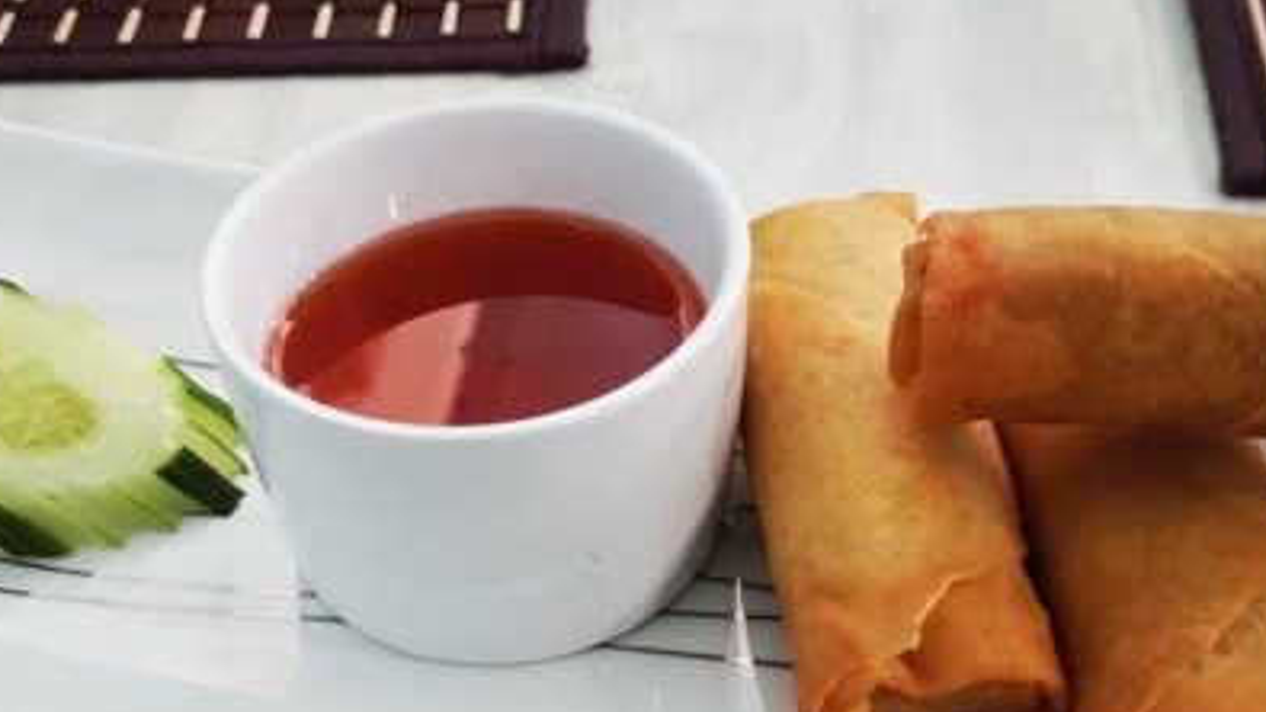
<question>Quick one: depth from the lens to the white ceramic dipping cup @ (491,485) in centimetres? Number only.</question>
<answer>23.5</answer>
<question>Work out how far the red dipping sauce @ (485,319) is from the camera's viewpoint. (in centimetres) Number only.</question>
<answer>26.5</answer>
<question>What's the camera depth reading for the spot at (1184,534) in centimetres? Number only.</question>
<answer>24.5</answer>
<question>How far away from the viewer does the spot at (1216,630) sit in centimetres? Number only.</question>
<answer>23.5</answer>
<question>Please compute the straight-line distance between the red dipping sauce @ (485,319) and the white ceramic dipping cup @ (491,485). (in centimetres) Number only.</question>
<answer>3.6</answer>
